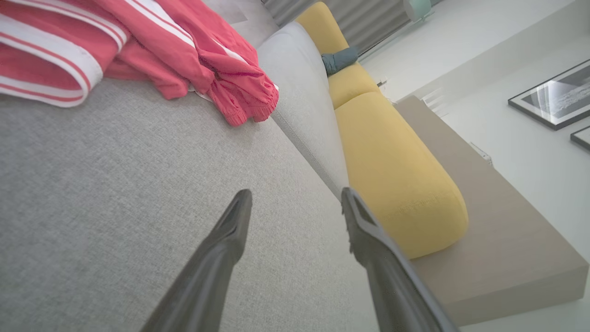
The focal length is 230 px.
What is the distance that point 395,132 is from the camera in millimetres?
1064

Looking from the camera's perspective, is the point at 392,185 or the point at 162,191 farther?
the point at 392,185

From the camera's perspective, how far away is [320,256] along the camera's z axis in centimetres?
32.6

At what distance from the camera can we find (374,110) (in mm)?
1324

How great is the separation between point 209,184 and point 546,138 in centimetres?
173.8

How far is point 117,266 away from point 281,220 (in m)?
0.179

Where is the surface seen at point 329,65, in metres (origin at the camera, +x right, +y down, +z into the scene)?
(0.356, -1.122, 2.279)

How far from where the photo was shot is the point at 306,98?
793mm

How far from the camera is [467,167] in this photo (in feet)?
3.493

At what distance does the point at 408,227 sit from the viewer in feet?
2.553

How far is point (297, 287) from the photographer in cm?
25.9

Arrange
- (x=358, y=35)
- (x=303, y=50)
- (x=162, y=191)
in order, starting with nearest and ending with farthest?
1. (x=162, y=191)
2. (x=303, y=50)
3. (x=358, y=35)

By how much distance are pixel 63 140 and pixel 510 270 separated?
1.085m

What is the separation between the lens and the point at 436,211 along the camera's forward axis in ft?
2.414

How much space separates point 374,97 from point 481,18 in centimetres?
158.6

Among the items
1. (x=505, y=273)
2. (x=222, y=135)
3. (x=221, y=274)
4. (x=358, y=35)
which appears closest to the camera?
(x=221, y=274)

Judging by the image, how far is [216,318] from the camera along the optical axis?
0.216ft

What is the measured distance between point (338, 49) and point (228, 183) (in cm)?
271.6

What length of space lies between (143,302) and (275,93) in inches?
10.52

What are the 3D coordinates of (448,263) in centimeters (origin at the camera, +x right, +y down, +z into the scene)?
(58.4, 33.2, 83.9)

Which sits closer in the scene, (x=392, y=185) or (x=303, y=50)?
(x=392, y=185)

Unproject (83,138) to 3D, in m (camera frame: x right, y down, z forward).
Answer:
(-0.142, -0.025, 0.145)

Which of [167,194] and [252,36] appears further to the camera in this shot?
[252,36]
